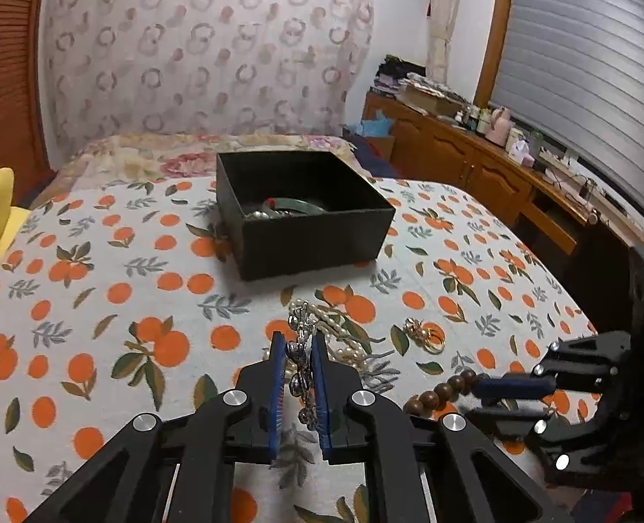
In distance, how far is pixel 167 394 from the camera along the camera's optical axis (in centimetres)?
14.0

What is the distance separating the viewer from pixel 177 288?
20.2 cm

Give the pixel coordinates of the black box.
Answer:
(299, 210)

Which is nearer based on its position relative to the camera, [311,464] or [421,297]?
[311,464]

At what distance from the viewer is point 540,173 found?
1257 millimetres

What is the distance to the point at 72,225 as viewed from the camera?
225 mm

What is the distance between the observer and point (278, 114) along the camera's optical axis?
196.8 centimetres

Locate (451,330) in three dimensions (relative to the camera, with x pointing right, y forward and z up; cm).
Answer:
(11.0, 22.7, -5.7)

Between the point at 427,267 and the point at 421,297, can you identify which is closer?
the point at 421,297

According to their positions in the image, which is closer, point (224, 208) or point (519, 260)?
point (224, 208)

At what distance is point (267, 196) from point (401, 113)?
1893 millimetres

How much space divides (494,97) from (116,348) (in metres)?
2.316

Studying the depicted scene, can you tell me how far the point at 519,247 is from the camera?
0.386m

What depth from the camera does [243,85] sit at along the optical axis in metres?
1.726

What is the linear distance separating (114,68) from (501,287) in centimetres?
220.0

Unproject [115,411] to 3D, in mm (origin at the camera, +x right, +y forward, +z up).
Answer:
(-116, 121, -86)

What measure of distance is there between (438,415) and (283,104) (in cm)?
218.8

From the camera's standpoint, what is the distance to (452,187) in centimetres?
50.1
